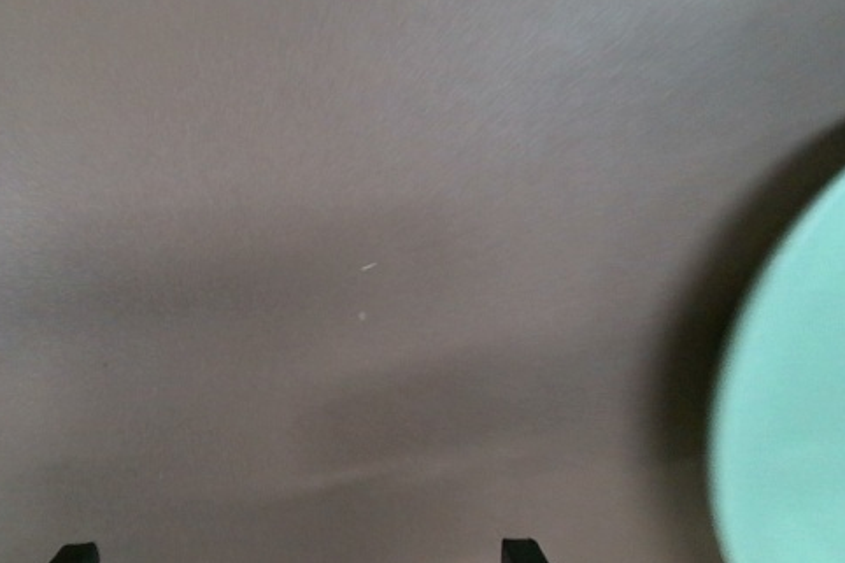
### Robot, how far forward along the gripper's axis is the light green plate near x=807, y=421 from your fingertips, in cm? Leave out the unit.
4.0

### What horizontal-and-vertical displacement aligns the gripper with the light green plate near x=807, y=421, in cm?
right by 15.0 / up by 2.0

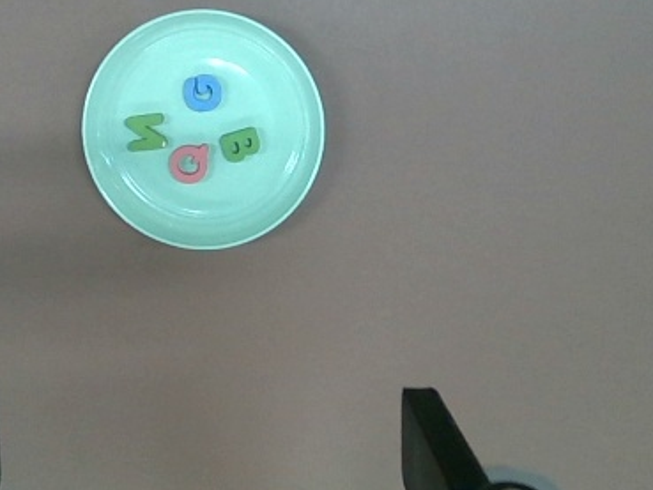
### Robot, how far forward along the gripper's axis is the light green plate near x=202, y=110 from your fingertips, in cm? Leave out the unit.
42.6

